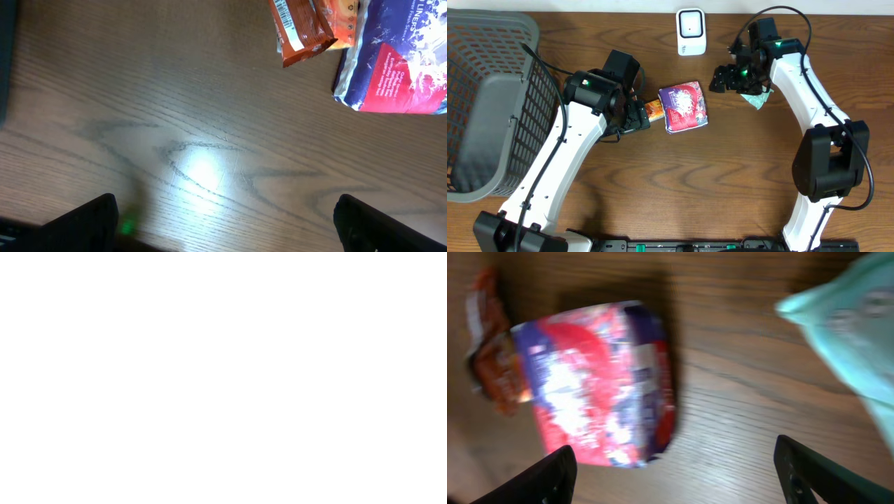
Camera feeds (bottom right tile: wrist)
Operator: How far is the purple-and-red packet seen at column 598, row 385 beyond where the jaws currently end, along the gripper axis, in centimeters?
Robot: 7.1cm.
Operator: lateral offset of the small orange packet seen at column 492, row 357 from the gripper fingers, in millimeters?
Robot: Left by 186mm.
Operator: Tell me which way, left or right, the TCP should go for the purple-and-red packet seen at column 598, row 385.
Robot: Left.
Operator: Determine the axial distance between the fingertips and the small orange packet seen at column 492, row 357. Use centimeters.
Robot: 15.0cm.
